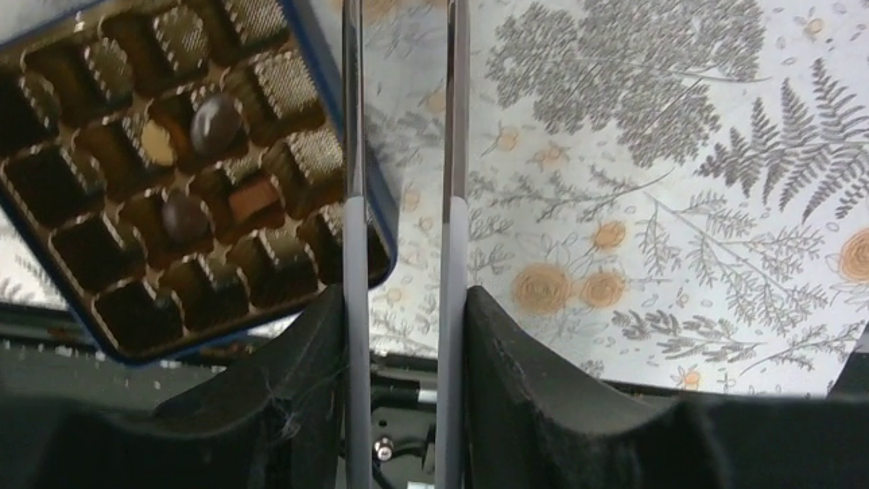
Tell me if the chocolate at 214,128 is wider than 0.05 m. no
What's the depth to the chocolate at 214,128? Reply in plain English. About 0.314 m from the camera.
